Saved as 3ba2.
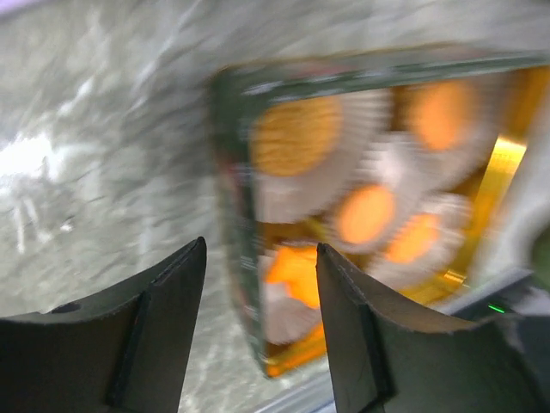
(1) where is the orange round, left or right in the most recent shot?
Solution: right
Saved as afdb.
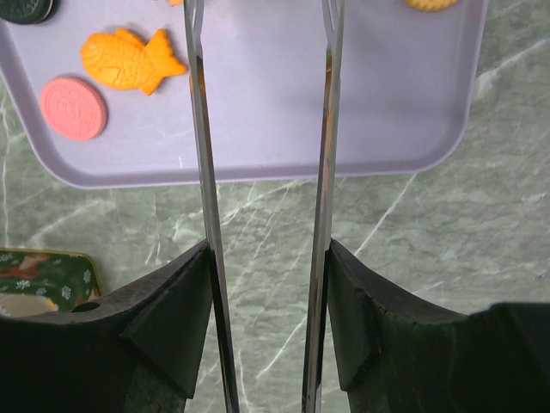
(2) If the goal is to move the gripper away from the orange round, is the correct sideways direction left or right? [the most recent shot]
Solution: right
